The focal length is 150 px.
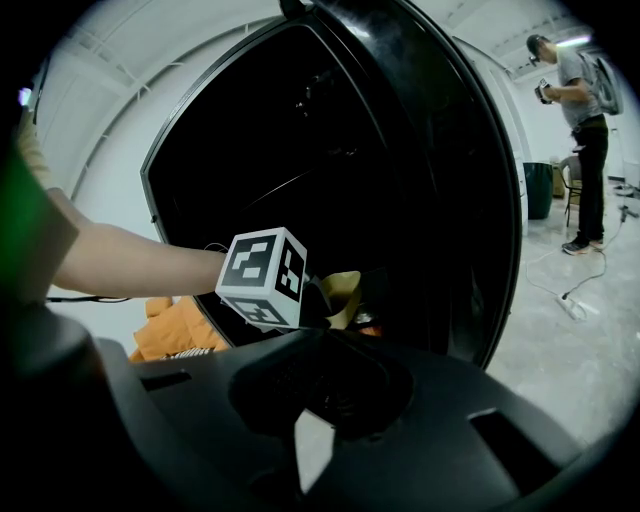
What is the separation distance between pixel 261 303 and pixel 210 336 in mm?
937

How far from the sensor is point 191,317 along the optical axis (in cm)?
70.8

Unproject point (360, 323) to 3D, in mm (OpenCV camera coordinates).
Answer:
(84, 156, 316)

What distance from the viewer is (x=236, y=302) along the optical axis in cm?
11.7

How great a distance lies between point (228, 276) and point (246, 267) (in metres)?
0.02

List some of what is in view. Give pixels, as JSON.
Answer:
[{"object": "container", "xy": [342, 293]}]

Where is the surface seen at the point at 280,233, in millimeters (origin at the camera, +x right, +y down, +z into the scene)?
(-37, -18, 128)

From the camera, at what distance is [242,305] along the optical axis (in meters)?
0.12

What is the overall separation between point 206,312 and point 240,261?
0.19m

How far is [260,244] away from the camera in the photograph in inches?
4.97

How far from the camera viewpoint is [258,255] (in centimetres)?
12.1

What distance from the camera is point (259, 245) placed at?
0.13m

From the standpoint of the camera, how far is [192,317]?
706 mm

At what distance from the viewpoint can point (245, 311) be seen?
126 millimetres
